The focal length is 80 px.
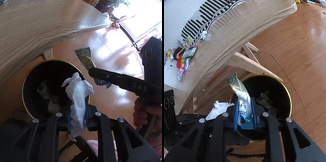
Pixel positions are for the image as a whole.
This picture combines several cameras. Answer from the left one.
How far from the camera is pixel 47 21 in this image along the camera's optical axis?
0.071 meters

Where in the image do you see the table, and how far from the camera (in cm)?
(21,31), 5.1 cm

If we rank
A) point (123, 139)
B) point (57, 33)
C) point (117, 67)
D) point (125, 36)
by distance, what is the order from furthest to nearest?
1. point (125, 36)
2. point (117, 67)
3. point (57, 33)
4. point (123, 139)

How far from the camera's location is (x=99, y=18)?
0.165 meters

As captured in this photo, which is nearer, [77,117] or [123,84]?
[77,117]

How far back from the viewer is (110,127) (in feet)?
0.186

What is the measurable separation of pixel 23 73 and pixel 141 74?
2.600 meters

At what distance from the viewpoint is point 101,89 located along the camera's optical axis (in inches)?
27.94

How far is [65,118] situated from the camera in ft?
0.241

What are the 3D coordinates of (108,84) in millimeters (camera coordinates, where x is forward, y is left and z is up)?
(135, -51, -6)

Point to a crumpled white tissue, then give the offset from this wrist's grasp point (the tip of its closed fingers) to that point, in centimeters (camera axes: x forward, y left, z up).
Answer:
(78, 98), offset (-3.1, -0.3, 1.1)

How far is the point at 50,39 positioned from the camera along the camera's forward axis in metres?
0.067

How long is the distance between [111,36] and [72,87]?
5.562 ft

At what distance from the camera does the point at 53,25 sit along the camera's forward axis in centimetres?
7.4

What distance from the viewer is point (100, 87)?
714 millimetres

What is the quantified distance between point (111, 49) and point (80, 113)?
1257 millimetres

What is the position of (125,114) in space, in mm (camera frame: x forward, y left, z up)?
(810, -596, -443)

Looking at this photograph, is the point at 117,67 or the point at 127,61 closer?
the point at 117,67

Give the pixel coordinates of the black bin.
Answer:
(25, 79)

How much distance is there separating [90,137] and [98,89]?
435 millimetres
